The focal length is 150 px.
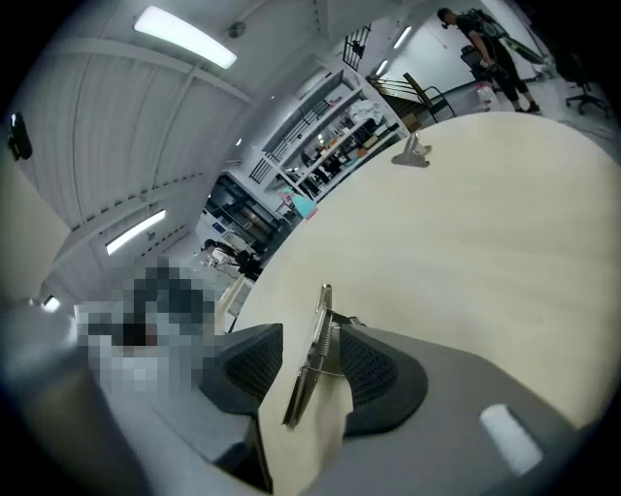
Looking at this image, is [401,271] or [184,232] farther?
[184,232]

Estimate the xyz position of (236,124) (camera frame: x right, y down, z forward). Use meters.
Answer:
(-1.318, -2.181, 1.953)

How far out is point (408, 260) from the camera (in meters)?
0.13

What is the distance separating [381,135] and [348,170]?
71.6 centimetres

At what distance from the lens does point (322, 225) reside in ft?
1.50

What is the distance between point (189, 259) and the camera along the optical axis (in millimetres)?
2930

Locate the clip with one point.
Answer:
(312,358)

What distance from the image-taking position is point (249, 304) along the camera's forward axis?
0.49 metres

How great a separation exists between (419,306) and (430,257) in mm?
47

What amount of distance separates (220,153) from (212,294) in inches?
117.65

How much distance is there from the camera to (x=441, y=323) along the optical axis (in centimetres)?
7.0

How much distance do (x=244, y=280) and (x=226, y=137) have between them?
256.3 centimetres

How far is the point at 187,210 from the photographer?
2.72 meters

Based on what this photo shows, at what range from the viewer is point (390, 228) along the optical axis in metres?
0.18

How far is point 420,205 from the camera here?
6.30 inches

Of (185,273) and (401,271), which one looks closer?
(401,271)

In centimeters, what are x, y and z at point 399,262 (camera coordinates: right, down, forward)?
(9.0, 1.4, 13.7)

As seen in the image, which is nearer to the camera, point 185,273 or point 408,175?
point 408,175
